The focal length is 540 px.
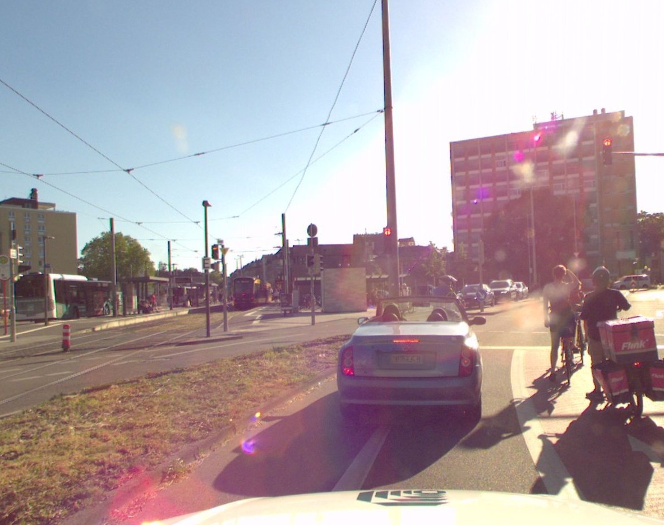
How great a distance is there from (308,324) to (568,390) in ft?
60.0

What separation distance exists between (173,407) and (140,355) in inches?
340

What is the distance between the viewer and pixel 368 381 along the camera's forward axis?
5801 mm

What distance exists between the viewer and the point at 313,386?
27.6 feet

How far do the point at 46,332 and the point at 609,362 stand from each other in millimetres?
26211

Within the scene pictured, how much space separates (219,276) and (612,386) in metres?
18.3

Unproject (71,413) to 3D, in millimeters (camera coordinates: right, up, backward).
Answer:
(-3085, -1811, -6921)

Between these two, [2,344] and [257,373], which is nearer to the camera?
[257,373]

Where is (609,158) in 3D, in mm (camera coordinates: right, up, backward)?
(8511, 3125, -15839)

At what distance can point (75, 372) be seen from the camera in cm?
1220

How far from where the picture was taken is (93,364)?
44.8 feet

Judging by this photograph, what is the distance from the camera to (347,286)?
3493 cm

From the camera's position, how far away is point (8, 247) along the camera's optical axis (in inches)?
876

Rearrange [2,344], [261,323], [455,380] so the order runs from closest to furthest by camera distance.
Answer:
[455,380], [2,344], [261,323]

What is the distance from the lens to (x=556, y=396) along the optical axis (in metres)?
7.04

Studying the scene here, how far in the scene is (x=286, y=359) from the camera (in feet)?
34.9

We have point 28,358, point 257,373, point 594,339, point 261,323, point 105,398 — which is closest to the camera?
point 594,339

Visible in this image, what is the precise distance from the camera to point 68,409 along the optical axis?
7.05 metres

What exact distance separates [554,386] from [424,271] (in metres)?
56.1

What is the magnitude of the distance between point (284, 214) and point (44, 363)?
2659cm

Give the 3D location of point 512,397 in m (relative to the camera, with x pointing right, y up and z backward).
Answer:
(2.47, -1.81, -7.08)

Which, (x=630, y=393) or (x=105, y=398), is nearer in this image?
(x=630, y=393)

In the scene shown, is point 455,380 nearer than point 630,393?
Yes
